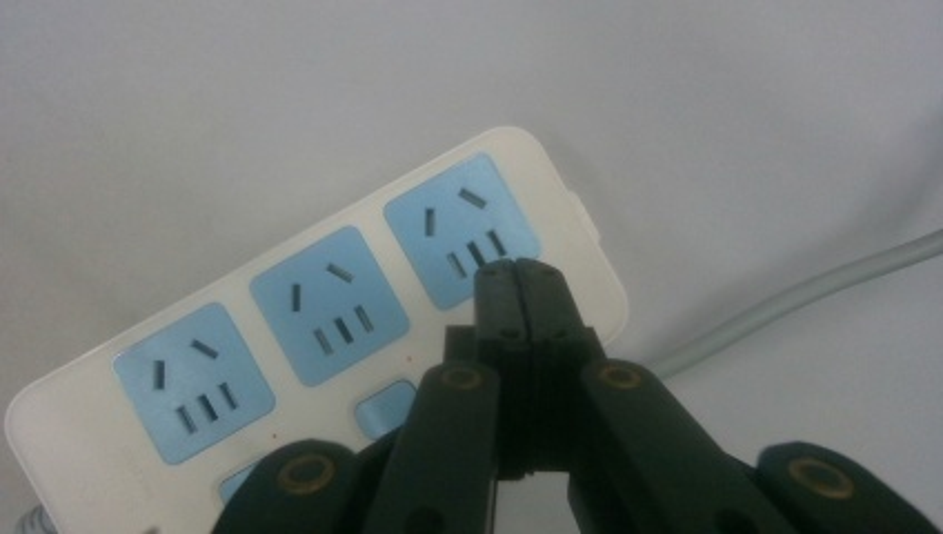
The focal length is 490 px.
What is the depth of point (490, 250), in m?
0.136
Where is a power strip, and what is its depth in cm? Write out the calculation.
Location: (321, 323)
Edges: (39, 490), (586, 217)
Size in pixels = sqrt((586 - 39)^2 + (490 - 217)^2) = 611 px
Real size: about 16.6 cm
Distance = focal length * real size / size in pixels = 490 * 16.6 / 611 = 13.3 cm
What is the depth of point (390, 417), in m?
0.133
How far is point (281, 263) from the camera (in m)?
0.133
